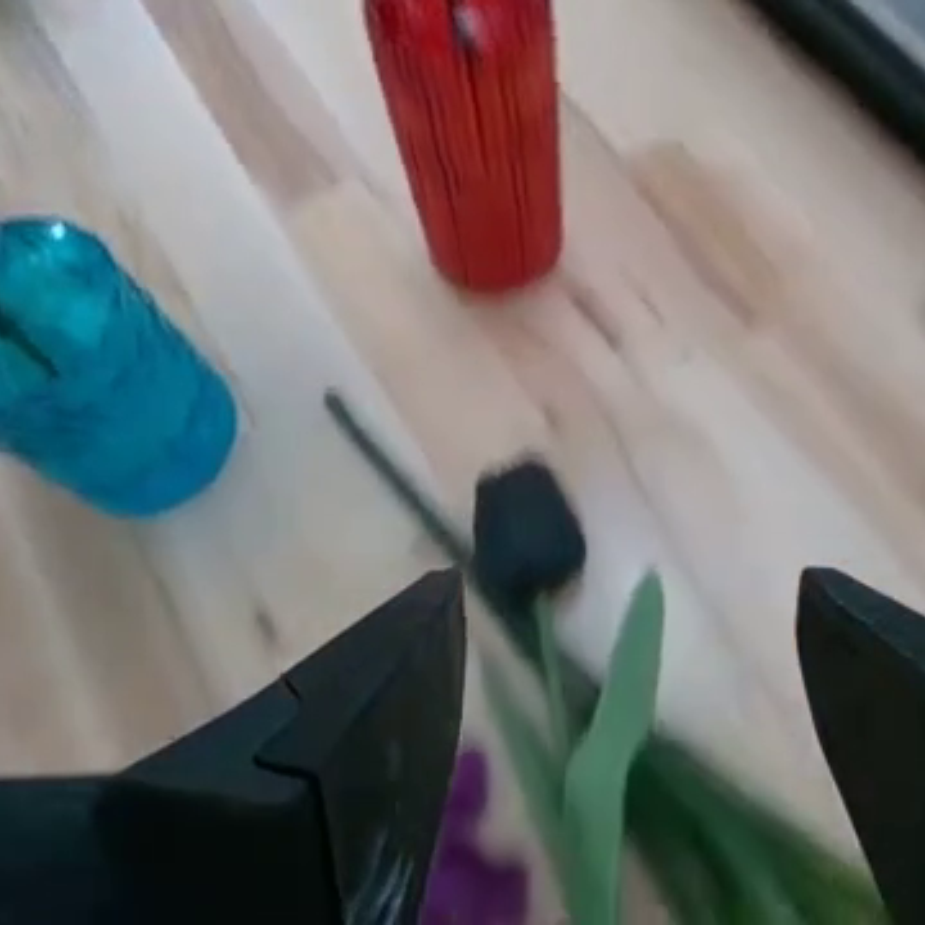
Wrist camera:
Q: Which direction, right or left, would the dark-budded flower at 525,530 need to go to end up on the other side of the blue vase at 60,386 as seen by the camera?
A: left
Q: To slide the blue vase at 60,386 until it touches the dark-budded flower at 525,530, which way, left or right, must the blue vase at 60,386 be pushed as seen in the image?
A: right
